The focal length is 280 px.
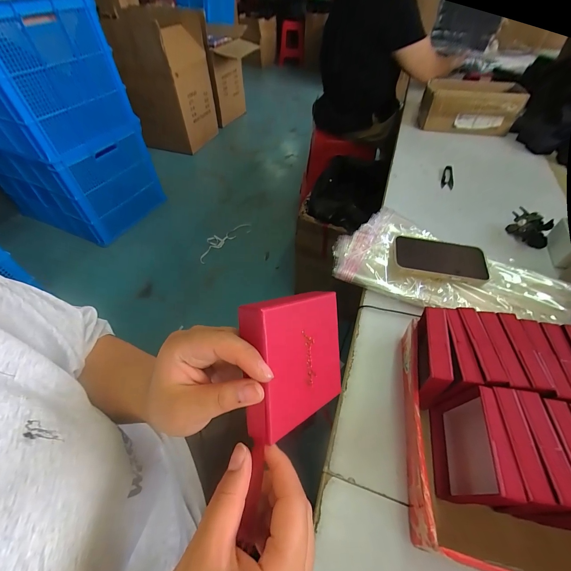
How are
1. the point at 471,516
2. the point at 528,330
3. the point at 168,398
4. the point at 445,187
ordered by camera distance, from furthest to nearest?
1. the point at 445,187
2. the point at 528,330
3. the point at 471,516
4. the point at 168,398

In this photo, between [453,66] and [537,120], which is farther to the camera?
[453,66]

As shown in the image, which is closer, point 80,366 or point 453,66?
point 80,366

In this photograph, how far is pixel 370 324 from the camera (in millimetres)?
428

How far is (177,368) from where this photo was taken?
18.5cm

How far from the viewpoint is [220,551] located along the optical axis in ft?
0.455

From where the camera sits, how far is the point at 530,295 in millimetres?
428

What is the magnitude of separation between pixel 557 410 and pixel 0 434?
0.442 m

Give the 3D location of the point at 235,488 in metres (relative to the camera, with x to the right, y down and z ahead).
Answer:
(-0.029, 0.116, 0.160)

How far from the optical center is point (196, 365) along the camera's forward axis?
19.1cm

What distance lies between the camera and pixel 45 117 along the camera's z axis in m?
1.228

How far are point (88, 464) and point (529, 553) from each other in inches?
15.56

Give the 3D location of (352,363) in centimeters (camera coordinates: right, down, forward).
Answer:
(9.4, 10.9, 39.1)

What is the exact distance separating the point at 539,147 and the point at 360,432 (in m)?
1.008

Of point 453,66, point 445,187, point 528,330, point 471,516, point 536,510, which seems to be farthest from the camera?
point 453,66

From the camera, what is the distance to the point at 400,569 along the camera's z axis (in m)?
0.261

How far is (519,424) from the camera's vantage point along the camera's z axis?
254 mm

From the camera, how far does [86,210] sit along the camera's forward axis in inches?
60.48

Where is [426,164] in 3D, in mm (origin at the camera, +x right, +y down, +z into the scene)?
(383, -329, 758)

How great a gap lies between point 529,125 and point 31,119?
1.891 metres

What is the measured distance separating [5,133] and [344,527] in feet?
6.449

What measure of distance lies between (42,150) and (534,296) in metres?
1.842

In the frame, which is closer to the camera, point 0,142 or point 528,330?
point 528,330
